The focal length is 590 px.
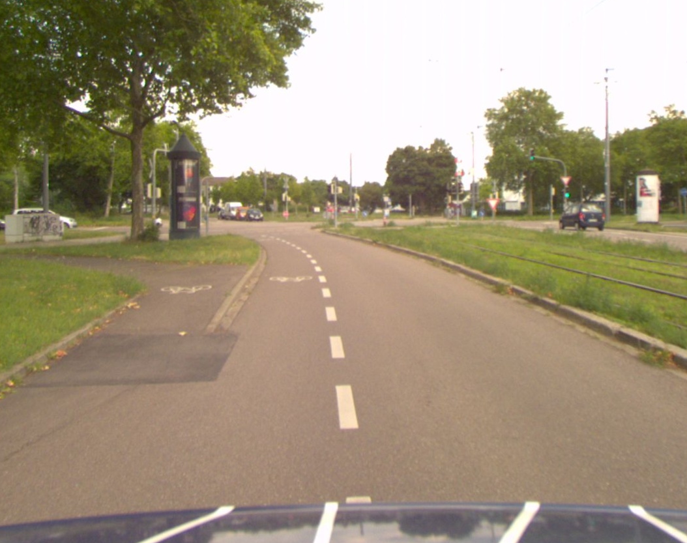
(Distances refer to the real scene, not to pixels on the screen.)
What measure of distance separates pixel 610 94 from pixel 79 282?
41.6 meters

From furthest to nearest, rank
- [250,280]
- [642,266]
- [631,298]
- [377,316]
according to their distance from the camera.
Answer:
[642,266], [250,280], [631,298], [377,316]

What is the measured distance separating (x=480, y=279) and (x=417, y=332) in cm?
438

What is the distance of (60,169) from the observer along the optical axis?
226 feet

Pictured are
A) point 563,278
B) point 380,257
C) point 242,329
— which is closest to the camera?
point 242,329

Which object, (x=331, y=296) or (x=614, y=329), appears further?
(x=331, y=296)

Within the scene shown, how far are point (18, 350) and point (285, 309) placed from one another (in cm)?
420

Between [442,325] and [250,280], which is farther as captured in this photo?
[250,280]

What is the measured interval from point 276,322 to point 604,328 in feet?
14.4

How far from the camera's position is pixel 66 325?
25.6 feet

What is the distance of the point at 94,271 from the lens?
14.4 meters

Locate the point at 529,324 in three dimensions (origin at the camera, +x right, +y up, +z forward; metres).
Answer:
(2.53, -0.69, 8.27)

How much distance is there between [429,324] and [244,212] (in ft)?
236

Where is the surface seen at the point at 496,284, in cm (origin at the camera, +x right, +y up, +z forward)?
(289, -21, 1143)

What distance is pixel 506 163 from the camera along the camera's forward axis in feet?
256

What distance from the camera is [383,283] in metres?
12.6

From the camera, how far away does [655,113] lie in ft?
213

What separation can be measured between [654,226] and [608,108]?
34.2 ft

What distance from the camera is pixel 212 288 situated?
1142cm

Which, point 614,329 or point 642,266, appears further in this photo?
point 642,266

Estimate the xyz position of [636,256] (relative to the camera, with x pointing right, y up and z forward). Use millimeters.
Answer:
(8624, 490, 17760)

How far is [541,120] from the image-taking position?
77.3 m

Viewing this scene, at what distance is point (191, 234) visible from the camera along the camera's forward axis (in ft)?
94.5
